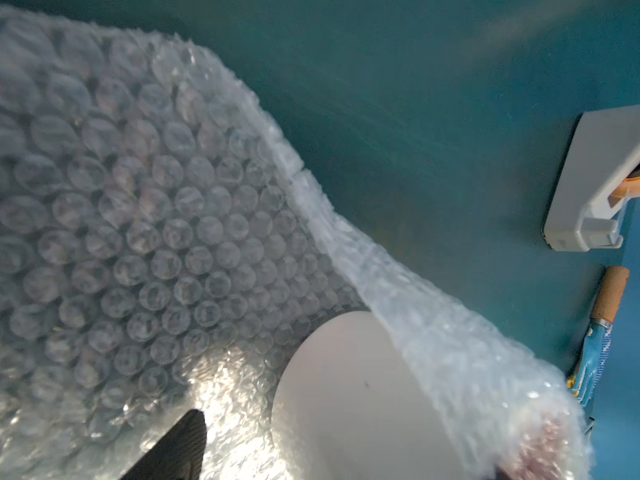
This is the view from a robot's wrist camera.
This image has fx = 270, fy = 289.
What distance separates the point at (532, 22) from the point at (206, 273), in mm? around 245 millimeters
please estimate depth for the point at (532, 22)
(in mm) around 181 millimeters
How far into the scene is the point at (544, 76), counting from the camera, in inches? around 7.9 inches
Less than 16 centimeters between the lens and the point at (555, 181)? nope
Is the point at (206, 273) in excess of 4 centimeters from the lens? yep
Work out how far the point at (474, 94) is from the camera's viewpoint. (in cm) around 16.1 centimeters
